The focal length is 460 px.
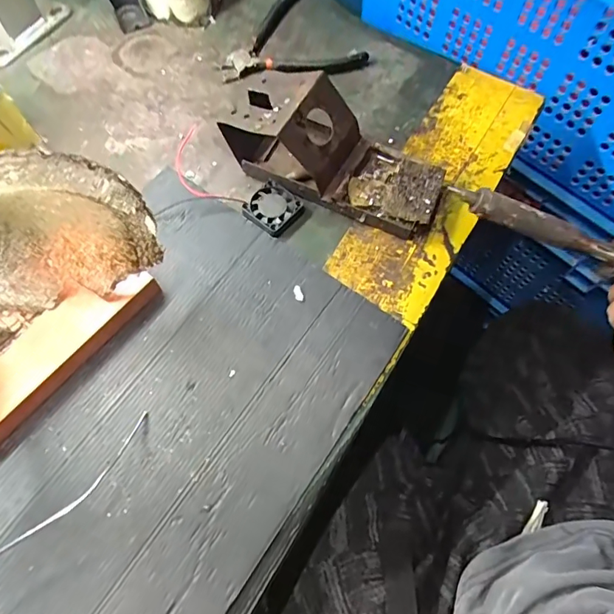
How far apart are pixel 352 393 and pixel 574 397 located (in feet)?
1.020

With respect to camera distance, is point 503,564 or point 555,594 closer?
point 555,594

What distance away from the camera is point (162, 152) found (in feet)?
1.415

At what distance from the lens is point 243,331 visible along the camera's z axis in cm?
35.8

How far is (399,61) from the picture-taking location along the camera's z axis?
0.474 meters

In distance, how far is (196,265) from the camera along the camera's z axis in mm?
379

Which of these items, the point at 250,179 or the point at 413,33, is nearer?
the point at 250,179

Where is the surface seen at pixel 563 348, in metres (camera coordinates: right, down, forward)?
(0.306, 0.049, 0.547)

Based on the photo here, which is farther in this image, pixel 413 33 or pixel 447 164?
pixel 413 33

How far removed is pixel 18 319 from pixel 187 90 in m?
0.271

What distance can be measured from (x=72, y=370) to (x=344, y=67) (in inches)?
14.97

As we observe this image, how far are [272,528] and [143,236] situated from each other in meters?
0.211

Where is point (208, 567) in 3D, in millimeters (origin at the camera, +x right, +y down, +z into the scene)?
(-63, 168, 296)

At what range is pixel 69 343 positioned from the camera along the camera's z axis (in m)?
0.344

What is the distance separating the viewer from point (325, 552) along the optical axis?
0.378 m

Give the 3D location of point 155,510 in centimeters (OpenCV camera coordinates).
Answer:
(-10.2, 13.7, 30.9)

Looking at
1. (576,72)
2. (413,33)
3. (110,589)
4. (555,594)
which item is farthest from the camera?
(413,33)

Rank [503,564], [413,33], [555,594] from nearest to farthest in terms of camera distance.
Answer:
[555,594] → [503,564] → [413,33]

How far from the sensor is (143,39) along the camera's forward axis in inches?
19.06

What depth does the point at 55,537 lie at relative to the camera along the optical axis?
0.990 ft

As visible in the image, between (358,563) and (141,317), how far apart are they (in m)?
0.260

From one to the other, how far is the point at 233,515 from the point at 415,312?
0.201m

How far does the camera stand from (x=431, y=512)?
0.442 m
